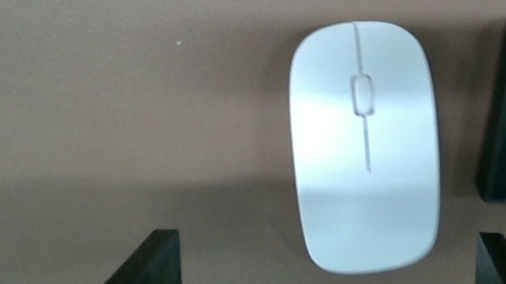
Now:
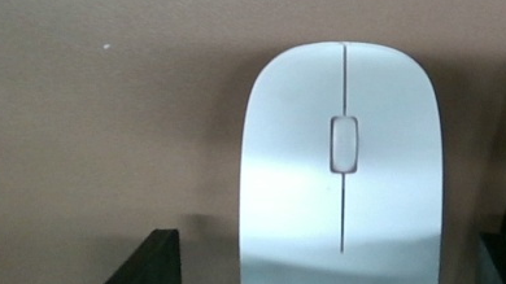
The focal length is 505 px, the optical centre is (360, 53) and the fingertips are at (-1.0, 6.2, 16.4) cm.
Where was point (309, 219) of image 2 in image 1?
[343, 150]
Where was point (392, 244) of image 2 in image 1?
[404, 163]
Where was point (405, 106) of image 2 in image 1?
[403, 65]
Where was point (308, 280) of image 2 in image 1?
[346, 201]
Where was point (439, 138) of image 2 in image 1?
[429, 85]
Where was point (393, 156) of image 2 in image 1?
[398, 100]
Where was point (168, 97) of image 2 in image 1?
[227, 75]
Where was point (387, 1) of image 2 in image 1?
out of view
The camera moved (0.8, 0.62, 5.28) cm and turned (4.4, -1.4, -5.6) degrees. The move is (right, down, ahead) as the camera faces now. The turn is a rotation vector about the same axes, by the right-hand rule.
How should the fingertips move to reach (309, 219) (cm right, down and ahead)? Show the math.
In image 1: (343, 150)
Lens distortion: small
With the camera's turn undone = (343, 150) rotated by (-4.4, 1.4, 5.6) degrees = (344, 189)
Shift in x = 344 − 309 = 35 px
Pixels from centre = 344 − 360 = -16 px
Depth = (focal length × move right − pixels from centre × move ahead) ÷ shift = (505 × 0.8 − (-16) × 5.28) ÷ 35 = (404 − (-84.48)) ÷ 35 = 488.48 ÷ 35 = 14.0 cm
Right of the camera = (x − centre x) × depth ÷ focal length = (309 − 360) × 14.0 ÷ 505 = -1.4 cm
Down from the camera = (y − centre y) × depth ÷ focal length = (219 − 53) × 14.0 ÷ 505 = 4.6 cm
Offset = (right, down, depth) − fingertips = (-1.4, 4.6, 14.0) − (-1.0, 6.2, 16.4) = (-0.4, -1.6, -2.4) cm
Between the fingers? no
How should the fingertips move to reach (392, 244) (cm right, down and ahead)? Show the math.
In image 1: (404, 163)
Lens distortion: small
With the camera's turn undone = (404, 163) rotated by (-4.4, 1.4, 5.6) degrees = (404, 209)
Shift in y = 209 − 244 = -35 px
Pixels from centre = 209 − 53 = 156 px
Depth = (focal length × move down − pixels from centre × move ahead) ÷ shift = (505 × 0.62 − 156 × 5.28) ÷ (-35) = (313.1 − 823.68) ÷ (-35) = -510.58 ÷ (-35) = 14.6 cm
Right of the camera = (x − centre x) × depth ÷ focal length = (392 − 360) × 14.6 ÷ 505 = 0.9 cm
Down from the camera = (y − centre y) × depth ÷ focal length = (244 − 53) × 14.6 ÷ 505 = 5.5 cm
Offset = (right, down, depth) − fingertips = (0.9, 5.5, 14.6) − (-1.0, 6.2, 16.4) = (1.9, -0.7, -1.8) cm
Between the fingers? yes
